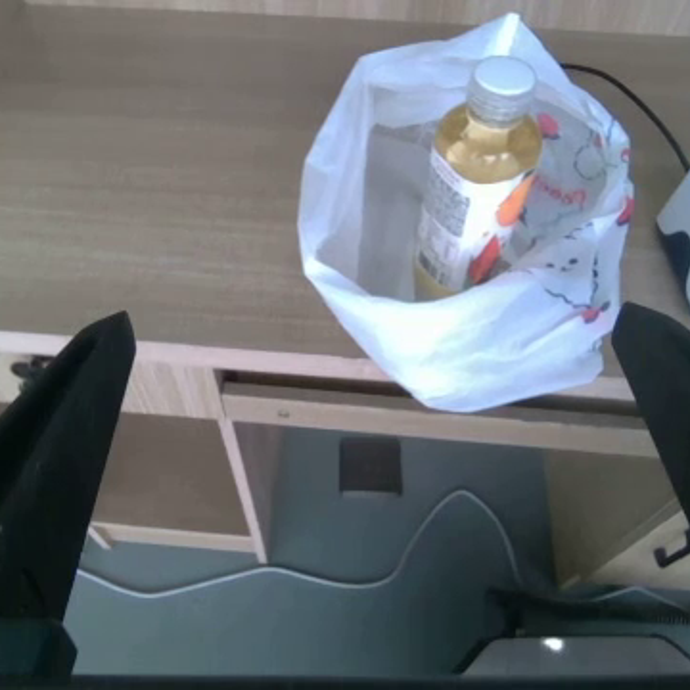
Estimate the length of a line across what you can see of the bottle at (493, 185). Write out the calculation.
True size ≈ 6.2 cm
Edges: (433, 170), (526, 194)
Size in pixels = √((526 − 433)² + (194 − 170)²) = 96 px
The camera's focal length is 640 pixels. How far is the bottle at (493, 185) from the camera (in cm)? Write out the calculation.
Distance = focal length × true size ÷ size in pixels = 640 × 6.2 ÷ 96 = 41.3 cm
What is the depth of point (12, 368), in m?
0.516
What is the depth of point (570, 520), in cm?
100.5
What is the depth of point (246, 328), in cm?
47.4
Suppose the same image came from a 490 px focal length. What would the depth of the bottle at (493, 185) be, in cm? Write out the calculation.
Distance = focal length × true size ÷ size in pixels = 490 × 6.2 ÷ 96 = 31.6 cm
